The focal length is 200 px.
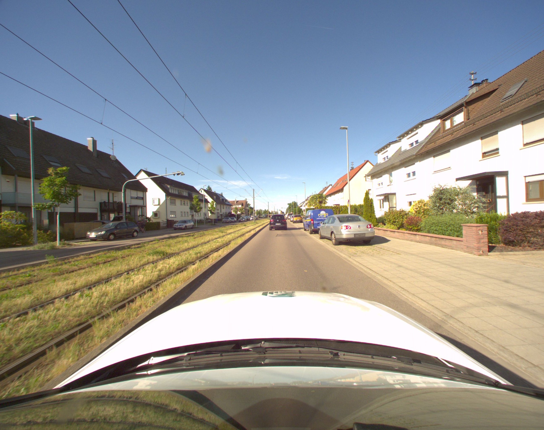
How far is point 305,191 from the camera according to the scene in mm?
46183

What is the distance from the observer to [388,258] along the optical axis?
6.55 m

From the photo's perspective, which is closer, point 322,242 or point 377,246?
point 377,246

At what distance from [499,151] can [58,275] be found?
19.7 m

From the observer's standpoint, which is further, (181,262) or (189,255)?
(189,255)

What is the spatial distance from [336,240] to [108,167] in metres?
35.8

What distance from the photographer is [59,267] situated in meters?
6.66

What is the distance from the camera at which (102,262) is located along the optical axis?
7.41 metres

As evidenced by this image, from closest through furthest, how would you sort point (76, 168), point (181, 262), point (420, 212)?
point (181, 262) < point (420, 212) < point (76, 168)

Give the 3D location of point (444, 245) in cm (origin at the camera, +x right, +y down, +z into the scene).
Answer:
(643, 119, 775)

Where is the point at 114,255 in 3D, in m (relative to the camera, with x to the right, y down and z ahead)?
(-6.67, 1.69, 8.41)

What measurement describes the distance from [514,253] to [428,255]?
2.60m

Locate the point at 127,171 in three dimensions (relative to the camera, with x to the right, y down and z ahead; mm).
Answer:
(-25243, -7055, 34681)

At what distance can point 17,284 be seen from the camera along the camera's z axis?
4.58 meters

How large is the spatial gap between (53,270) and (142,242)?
266 inches

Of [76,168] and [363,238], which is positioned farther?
[76,168]

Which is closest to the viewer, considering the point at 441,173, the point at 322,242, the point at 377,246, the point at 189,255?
the point at 189,255

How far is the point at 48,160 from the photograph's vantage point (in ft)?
68.7

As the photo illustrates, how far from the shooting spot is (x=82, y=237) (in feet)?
57.5

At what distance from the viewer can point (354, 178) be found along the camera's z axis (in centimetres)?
3650

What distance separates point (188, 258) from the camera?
23.7 feet

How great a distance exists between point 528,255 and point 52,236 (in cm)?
2616

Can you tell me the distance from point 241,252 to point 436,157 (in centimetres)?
1646
